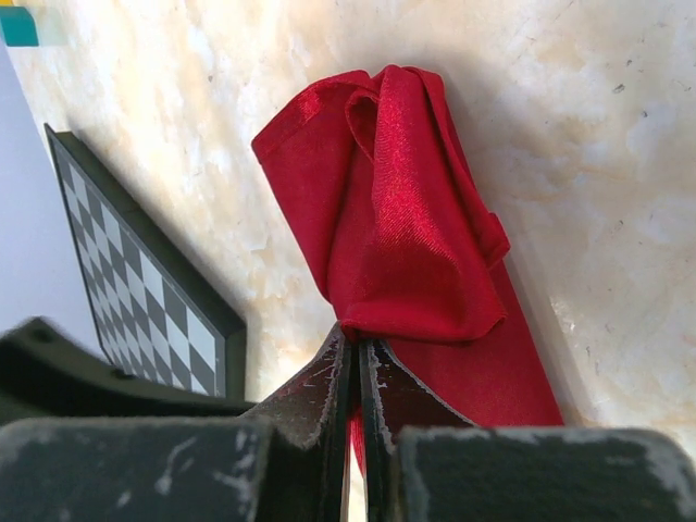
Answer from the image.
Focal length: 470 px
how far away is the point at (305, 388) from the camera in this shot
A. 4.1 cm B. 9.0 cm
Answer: B
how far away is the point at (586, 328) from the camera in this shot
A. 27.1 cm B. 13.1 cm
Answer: B
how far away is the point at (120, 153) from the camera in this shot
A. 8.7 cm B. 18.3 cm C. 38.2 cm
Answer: C
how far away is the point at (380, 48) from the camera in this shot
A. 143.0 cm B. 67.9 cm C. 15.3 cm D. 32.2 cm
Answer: C
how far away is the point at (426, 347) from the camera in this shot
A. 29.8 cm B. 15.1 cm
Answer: B
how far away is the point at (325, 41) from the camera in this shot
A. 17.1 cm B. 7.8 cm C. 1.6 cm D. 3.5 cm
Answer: A
